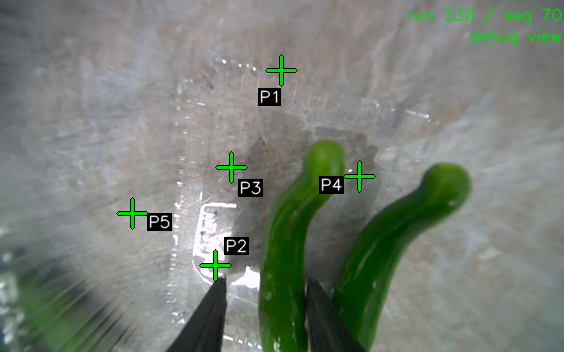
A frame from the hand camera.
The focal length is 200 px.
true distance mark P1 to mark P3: 1.7 inches
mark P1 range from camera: 3.0 inches
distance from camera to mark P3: 3.5 inches
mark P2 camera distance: 4.2 inches
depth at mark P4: 3.3 inches
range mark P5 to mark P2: 2.0 inches
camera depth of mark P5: 4.0 inches
